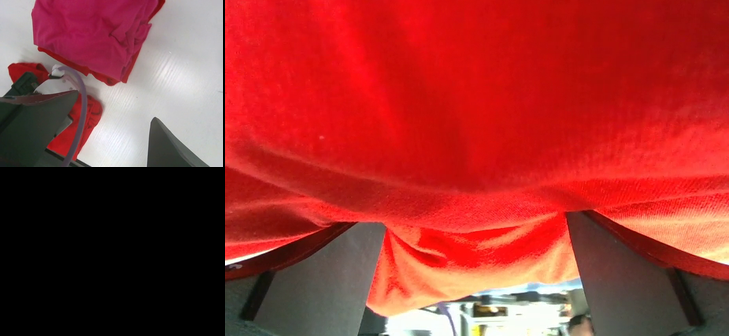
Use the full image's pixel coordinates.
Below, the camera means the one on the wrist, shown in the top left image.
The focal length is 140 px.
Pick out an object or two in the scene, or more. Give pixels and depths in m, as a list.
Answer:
- magenta t-shirt (87, 38): 0.250 m
- red t-shirt (88, 114): 0.328 m

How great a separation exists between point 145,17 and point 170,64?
4.63 inches

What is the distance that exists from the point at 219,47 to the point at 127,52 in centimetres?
20.2

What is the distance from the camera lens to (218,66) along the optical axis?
305 mm

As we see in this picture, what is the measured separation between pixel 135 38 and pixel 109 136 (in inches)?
10.11

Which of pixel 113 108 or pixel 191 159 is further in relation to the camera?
pixel 113 108

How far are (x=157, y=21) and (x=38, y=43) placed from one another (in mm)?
239

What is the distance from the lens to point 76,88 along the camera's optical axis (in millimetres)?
296

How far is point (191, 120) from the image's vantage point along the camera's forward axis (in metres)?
0.354

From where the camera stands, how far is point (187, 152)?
3.23 inches

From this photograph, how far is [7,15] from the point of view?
0.949ft

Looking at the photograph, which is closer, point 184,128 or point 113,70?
point 113,70

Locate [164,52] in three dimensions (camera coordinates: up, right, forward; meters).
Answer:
(0.076, 0.119, 0.296)

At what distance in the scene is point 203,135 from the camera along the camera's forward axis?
36.8cm

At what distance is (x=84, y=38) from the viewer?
0.250 metres

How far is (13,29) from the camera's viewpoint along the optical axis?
0.296 metres

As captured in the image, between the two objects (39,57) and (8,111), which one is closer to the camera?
(8,111)

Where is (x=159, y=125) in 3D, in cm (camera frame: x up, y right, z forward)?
(-3.3, 4.3, 11.8)
